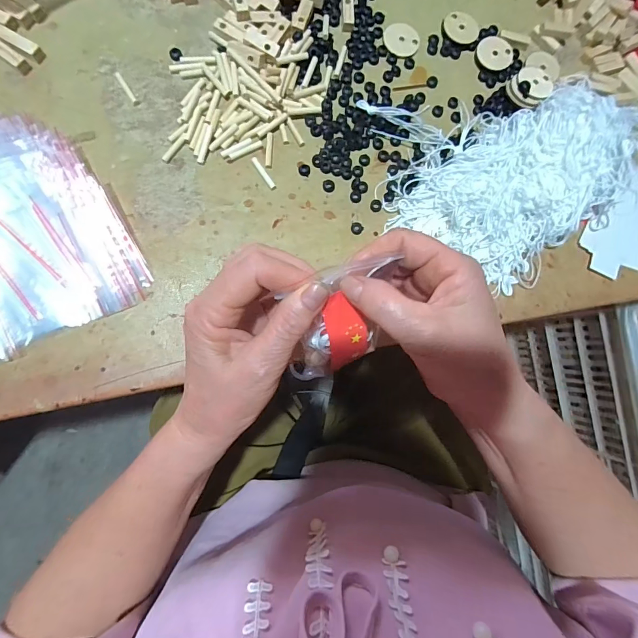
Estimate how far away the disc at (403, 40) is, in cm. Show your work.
Opposite edges: (382, 40), (420, 40)
True size ≈ 3.5 cm
Size in pixels = 420 − 382 = 38 px
Focal length ≈ 380 px
Depth = focal length × true size / size in pixels = 380 × 3.5 / 38 = 35.0 cm
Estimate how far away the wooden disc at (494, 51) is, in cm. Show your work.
Opposite edges: (475, 53), (513, 53)
True size ≈ 3.6 cm
Size in pixels = 513 − 475 = 38 px
Depth = focal length × true size / size in pixels = 380 × 3.6 / 38 = 36.0 cm
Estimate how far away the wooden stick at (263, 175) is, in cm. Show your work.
Opposite edges: (252, 157), (274, 189)
True size ≈ 3.3 cm
Size in pixels = √((274 − 252)² + (189 − 157)²) = 39 px
Depth = focal length × true size / size in pixels = 380 × 3.3 / 39 = 32.2 cm
